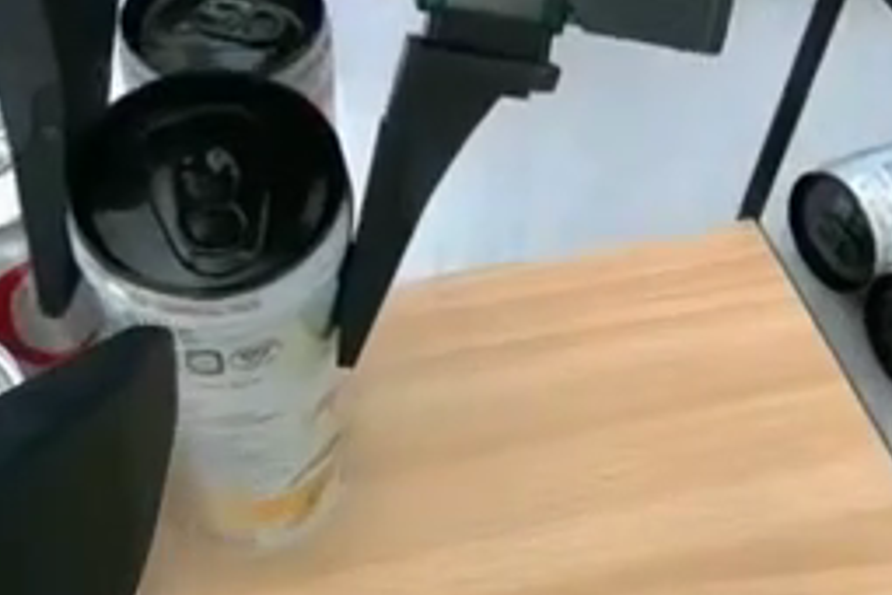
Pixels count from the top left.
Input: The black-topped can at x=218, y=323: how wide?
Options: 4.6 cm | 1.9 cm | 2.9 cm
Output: 4.6 cm
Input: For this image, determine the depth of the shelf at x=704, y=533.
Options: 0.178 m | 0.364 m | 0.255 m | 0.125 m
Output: 0.364 m
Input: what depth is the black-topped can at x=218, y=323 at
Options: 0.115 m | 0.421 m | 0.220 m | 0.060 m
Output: 0.220 m
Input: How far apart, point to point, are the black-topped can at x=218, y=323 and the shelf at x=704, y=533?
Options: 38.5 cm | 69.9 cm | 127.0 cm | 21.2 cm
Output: 21.2 cm
